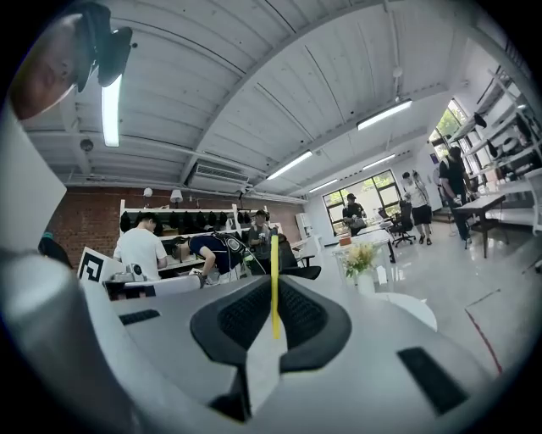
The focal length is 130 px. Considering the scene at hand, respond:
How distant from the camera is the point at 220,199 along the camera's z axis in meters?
3.232

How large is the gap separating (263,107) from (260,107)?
5.2cm

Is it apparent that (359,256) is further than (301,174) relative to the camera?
No

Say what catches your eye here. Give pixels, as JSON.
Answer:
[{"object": "knife", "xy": [273, 279]}]

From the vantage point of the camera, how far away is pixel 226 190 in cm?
328.1

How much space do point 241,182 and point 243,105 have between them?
71.52 inches

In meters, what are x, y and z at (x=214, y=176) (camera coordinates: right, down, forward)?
(-1.245, -0.779, 2.489)

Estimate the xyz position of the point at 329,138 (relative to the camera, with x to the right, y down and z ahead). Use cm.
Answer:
(119.2, -161.4, 237.9)

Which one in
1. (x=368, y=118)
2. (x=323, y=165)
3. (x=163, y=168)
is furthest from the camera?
(x=323, y=165)

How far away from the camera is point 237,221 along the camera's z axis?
2681 mm

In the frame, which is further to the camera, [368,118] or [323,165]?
[323,165]

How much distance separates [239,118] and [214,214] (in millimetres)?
1718

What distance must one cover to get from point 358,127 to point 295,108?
1.213 metres

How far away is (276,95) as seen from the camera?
55.99 inches

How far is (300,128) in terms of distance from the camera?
2.173 metres

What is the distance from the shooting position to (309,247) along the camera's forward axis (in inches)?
208.37

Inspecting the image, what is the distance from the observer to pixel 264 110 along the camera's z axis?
5.420 feet

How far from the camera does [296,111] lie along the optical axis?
176.2 cm
